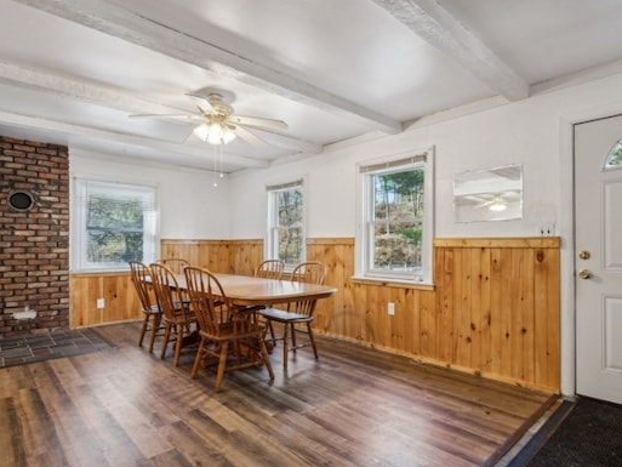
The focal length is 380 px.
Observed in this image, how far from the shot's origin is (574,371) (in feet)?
8.16

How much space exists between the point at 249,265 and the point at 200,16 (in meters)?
4.12

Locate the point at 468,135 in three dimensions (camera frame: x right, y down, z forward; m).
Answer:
(1.33, -0.83, 3.11)

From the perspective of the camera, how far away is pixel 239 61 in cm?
242

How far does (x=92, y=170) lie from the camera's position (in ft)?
16.4

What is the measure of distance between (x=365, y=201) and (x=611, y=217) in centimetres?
218

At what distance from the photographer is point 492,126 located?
2.95 meters

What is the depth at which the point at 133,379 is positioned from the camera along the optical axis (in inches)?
117

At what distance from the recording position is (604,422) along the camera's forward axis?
214 centimetres

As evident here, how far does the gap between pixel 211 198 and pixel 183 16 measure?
420 cm

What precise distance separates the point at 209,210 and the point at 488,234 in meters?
4.36

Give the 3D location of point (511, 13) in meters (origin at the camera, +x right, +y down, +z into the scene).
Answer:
(1.05, -1.15, 1.93)

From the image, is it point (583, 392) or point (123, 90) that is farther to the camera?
point (123, 90)

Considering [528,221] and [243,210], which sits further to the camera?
[243,210]

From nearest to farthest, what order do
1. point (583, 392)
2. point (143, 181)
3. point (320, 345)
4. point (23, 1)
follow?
1. point (23, 1)
2. point (583, 392)
3. point (320, 345)
4. point (143, 181)

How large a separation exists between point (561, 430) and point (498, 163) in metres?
1.89

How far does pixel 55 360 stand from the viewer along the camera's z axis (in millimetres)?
3479

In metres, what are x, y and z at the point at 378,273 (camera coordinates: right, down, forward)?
(0.72, 0.42, 3.93)

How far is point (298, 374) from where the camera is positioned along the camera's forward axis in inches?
120

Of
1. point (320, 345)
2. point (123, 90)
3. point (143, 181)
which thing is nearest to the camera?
point (123, 90)

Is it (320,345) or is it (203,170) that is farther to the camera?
(203,170)

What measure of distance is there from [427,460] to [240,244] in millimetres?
4600

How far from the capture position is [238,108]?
340cm
